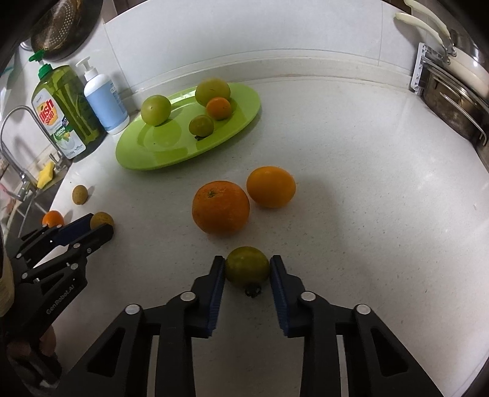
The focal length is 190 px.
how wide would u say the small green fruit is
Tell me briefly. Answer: Close to 28 mm.
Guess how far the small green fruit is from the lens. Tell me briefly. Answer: About 109 mm.
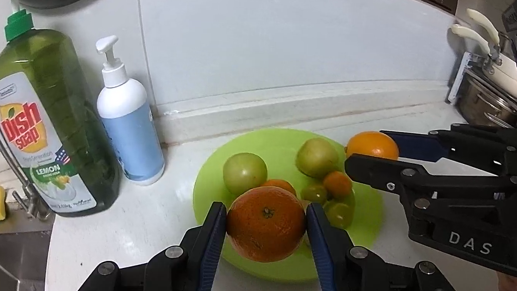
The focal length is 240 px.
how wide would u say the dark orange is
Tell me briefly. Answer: Close to 41 mm.
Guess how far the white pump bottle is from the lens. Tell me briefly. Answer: About 220 mm.
